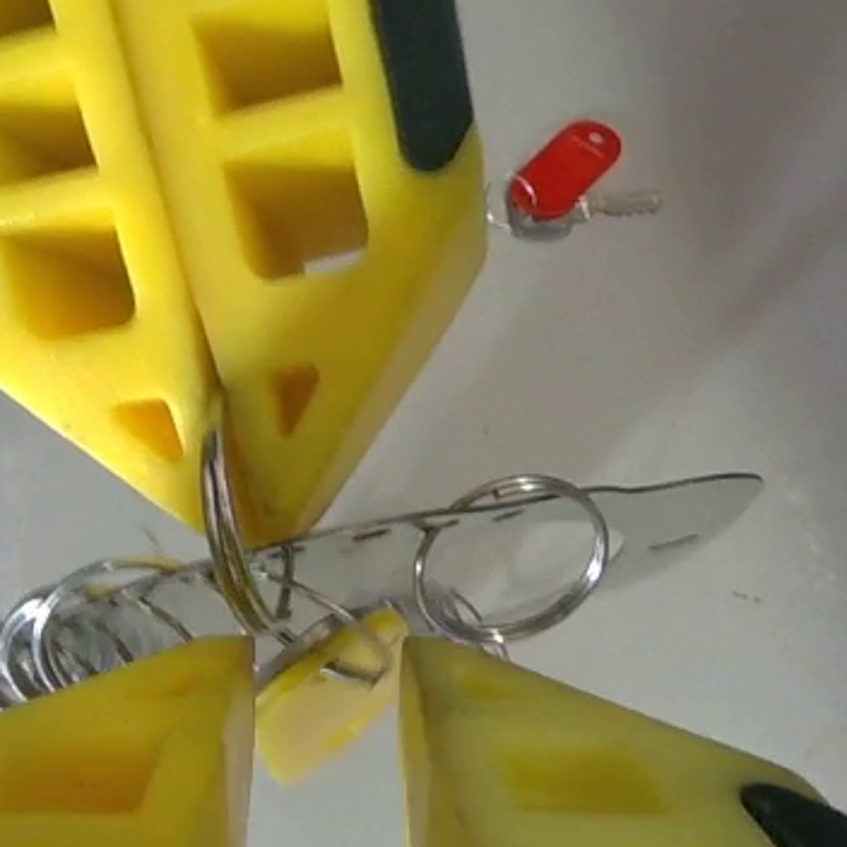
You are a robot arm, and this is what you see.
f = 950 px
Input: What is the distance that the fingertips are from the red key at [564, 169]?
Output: about 26.2 centimeters
